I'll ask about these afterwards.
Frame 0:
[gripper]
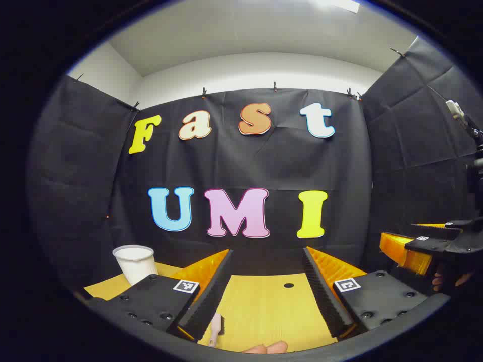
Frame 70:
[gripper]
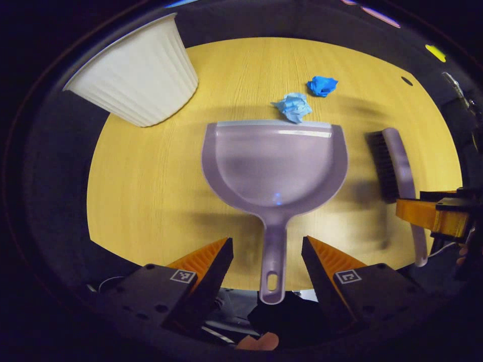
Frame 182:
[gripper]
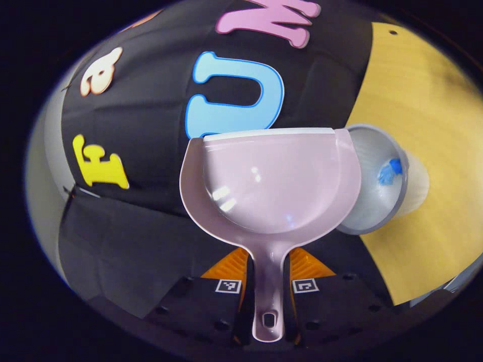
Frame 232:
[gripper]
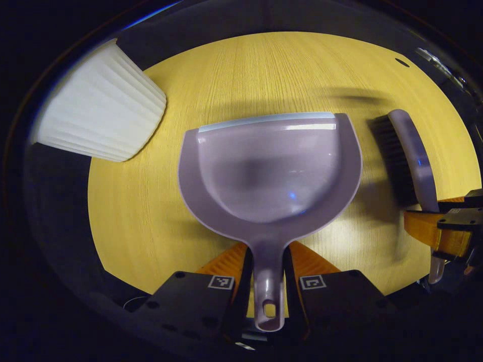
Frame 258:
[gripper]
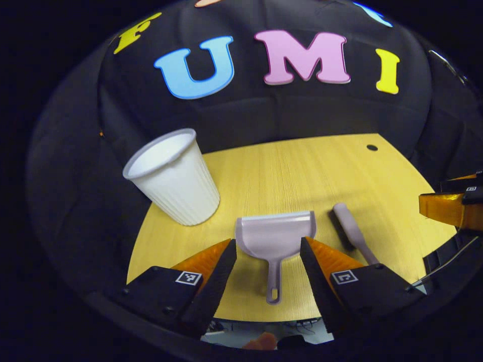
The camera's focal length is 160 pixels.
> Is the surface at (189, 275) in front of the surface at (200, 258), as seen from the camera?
yes
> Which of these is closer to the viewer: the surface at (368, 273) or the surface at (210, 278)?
the surface at (368, 273)
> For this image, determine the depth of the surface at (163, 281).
2.7 in
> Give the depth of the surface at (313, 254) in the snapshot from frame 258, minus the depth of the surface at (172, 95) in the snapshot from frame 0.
-37.7 in
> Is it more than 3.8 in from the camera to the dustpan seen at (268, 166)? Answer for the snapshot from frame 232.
yes
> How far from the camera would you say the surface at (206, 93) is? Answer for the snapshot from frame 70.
10.6 in
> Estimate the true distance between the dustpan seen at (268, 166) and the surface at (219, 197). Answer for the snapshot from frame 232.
2.6 in
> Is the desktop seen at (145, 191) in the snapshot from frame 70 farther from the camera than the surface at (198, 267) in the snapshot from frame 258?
yes
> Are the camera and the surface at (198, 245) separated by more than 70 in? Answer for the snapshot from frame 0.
no
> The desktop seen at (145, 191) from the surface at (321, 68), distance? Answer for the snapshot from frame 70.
18.3 in
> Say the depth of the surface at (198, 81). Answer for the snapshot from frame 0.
41.2 in
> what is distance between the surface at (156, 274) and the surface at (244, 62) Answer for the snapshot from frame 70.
16.8 in
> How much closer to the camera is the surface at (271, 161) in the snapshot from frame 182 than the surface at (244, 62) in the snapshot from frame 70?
5.0 in
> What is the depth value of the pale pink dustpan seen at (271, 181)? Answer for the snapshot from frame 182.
5.9 in
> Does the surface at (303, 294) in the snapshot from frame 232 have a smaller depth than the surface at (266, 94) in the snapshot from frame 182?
yes
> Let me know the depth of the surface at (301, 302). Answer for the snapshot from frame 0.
18.6 in
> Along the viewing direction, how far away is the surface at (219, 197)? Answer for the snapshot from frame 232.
6.8 in
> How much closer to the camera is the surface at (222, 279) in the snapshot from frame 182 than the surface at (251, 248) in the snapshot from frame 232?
1.5 in
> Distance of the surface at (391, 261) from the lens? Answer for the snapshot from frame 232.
4.6 in
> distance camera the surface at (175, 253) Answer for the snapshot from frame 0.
34.1 in
